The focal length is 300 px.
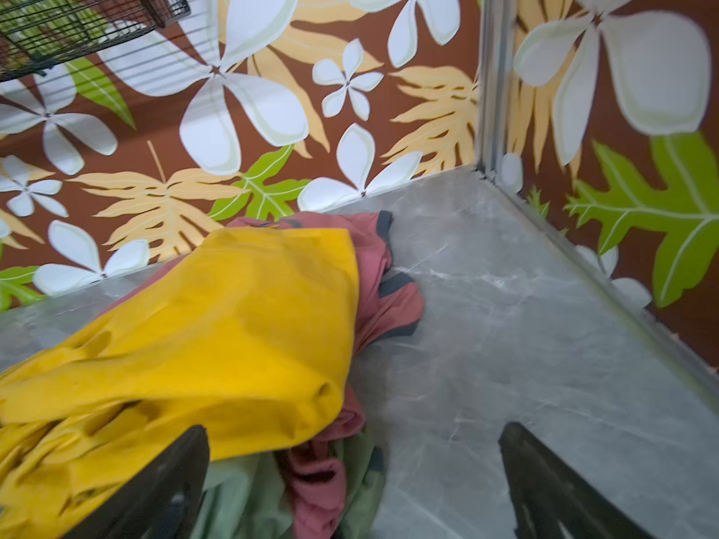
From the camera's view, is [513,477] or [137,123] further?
[137,123]

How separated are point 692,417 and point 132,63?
0.648 meters

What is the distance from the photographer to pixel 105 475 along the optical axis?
145 mm

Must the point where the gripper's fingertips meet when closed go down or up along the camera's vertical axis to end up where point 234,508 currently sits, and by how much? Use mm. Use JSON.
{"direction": "down", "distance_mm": 62}

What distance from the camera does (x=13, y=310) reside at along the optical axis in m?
0.523

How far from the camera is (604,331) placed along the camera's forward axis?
0.903 ft

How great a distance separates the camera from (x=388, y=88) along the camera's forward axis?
0.451m

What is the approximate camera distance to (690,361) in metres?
0.286

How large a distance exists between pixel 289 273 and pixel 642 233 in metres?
0.344

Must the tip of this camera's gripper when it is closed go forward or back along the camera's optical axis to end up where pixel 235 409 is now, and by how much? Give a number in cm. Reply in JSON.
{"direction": "forward", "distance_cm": 7.0}

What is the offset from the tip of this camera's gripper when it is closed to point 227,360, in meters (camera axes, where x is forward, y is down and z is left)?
(0.074, -0.002, 0.071)

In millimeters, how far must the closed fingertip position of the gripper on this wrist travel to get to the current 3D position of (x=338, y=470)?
121

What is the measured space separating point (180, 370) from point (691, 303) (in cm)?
41.4

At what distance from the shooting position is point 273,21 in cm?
37.8

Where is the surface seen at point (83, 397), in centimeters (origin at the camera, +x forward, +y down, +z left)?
(16.1, 6.5, 15.0)

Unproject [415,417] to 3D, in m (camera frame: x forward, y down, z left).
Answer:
(0.259, 0.118, -0.047)

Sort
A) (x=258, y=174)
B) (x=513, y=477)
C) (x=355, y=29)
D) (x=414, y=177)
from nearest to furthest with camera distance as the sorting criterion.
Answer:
(x=513, y=477) < (x=355, y=29) < (x=258, y=174) < (x=414, y=177)

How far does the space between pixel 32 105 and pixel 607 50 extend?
66.8 centimetres

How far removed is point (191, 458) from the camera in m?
0.085

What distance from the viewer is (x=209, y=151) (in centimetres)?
45.8

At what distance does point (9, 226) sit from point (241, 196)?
0.369 m

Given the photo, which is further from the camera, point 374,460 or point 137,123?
point 137,123

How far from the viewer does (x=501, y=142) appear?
0.503 m

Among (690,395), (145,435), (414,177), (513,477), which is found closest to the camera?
(513,477)

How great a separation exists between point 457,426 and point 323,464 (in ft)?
0.380

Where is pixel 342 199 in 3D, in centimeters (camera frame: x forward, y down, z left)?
(55.0, -11.9, 3.2)
